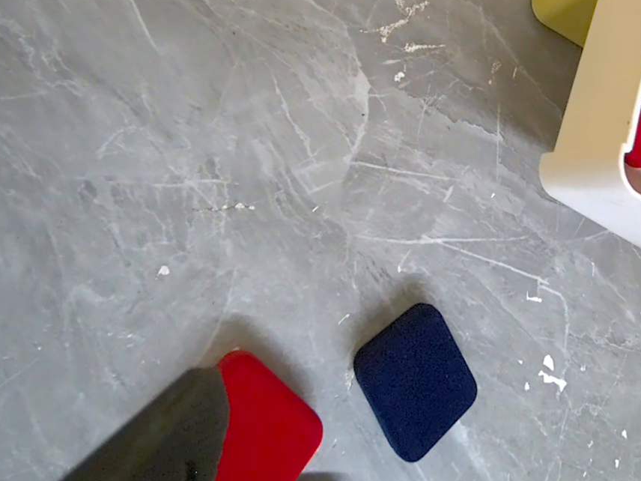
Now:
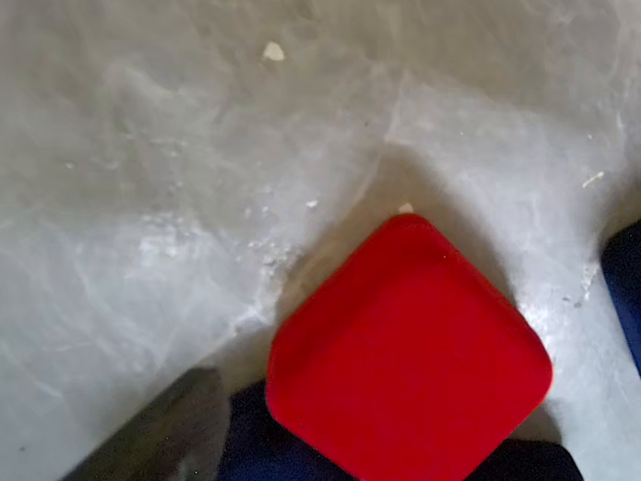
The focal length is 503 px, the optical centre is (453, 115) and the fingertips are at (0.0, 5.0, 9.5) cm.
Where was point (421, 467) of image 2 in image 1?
out of view
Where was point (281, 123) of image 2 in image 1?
[165, 308]
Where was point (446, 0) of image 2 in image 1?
[256, 234]
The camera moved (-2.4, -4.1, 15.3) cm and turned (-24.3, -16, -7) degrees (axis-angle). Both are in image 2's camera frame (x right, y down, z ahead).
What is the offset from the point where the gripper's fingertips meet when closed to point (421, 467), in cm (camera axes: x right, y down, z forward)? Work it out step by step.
In image 1: out of view, so can't triangulate
Depth: about 12.8 cm
Right of the camera: about -0.8 cm
Down from the camera: about 8.4 cm
Offset = (right, down, depth) - fingertips = (-0.8, 8.4, 12.8) - (0.0, 5.0, 9.5) = (-0.8, 3.4, 3.3) cm
Between the fingers? no
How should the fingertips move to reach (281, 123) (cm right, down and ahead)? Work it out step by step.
In image 1: (165, 308)
Lens distortion: small, but non-square pixels can throw off triangulation
Depth: about 12.3 cm
Right of the camera = (x - centre x) * depth / focal length = (281 - 453) * 12.3 / 503 = -4.2 cm
Down from the camera = (y - centre y) * depth / focal length = (123 - 115) * 12.3 / 503 = 0.2 cm
Offset = (right, down, depth) - fingertips = (-4.2, 0.2, 12.3) - (0.0, 5.0, 9.5) = (-4.2, -4.8, 2.8) cm
Between the fingers? no
